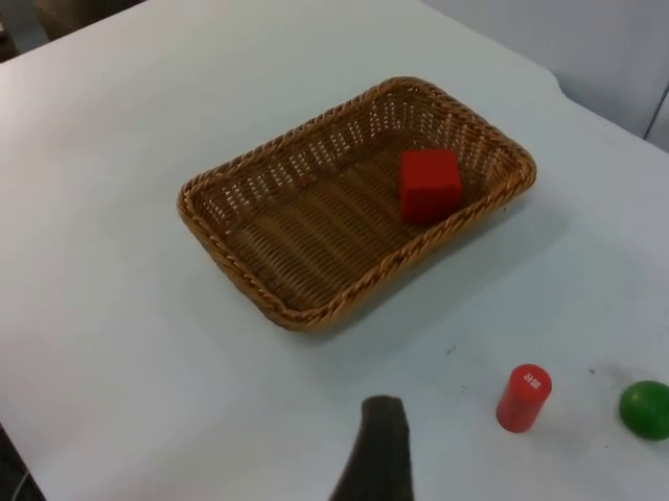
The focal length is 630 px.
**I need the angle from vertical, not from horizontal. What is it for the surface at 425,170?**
about 90°

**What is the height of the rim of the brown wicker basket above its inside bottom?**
about 53 millimetres

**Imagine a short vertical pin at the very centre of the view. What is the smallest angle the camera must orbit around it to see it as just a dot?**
about 39°

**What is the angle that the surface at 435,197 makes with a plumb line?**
about 3°

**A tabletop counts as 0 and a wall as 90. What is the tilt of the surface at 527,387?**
about 5°

